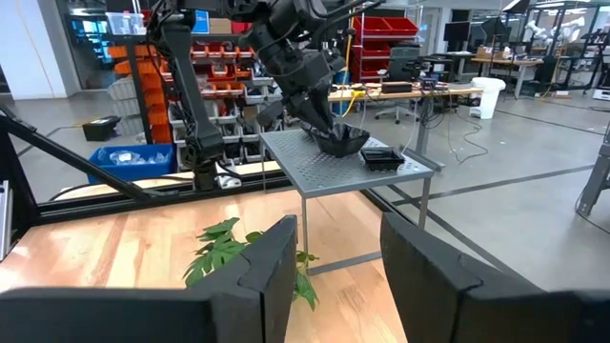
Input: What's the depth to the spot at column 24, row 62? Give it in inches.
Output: around 175.4 inches
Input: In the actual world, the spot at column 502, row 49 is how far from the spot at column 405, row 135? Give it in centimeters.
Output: around 288.4 centimeters
